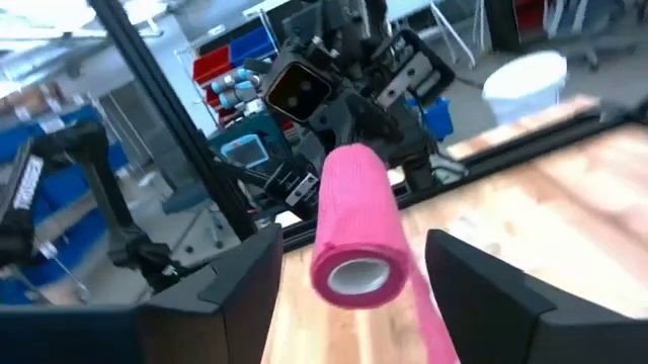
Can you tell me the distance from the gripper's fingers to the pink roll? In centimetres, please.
2.2 centimeters

